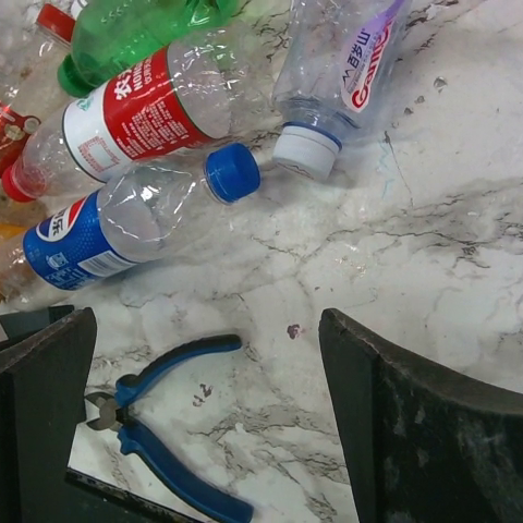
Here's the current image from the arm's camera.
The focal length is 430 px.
Which of right or left would make the claim 'the green bottle located at (x=118, y=33) isn't on the gripper's ___' a lie, judging by the camera view? left
One statement says the green bottle located at (x=118, y=33) is right of the image centre; another says it is left. Which should be accepted, the first or the second? the second
